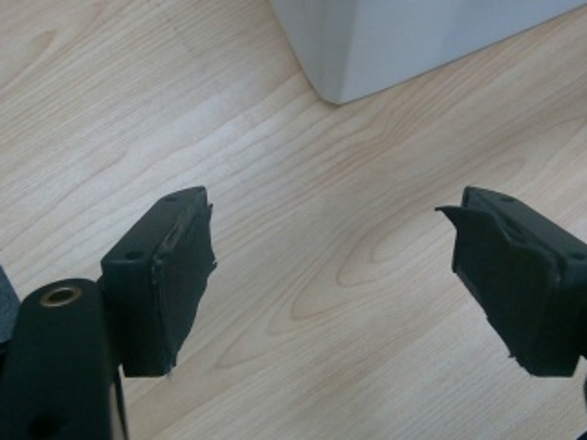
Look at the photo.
What's the range from the camera to the spot at pixel (x=532, y=132) (inches)? Digits only.
8.8
Check which of the spot at pixel (x=540, y=272) and the spot at pixel (x=301, y=125) is farther from the camera.
spot at pixel (x=301, y=125)
What is the distance between the camera and the spot at pixel (x=138, y=211) (inches)? Digits only.
8.8
What's the camera's distance to the spot at pixel (x=132, y=140) (inches)? Digits only.
9.1
What depth would a depth sensor at the camera report for the spot at pixel (x=270, y=145) (inches)? Digits only.
9.0
Can you tell how far the spot at pixel (x=345, y=312) is from the camera (inches)? Digits only.
8.2
Can you measure the spot at pixel (x=532, y=132) to the spot at pixel (x=132, y=140) (inches)? Digits only.
9.0
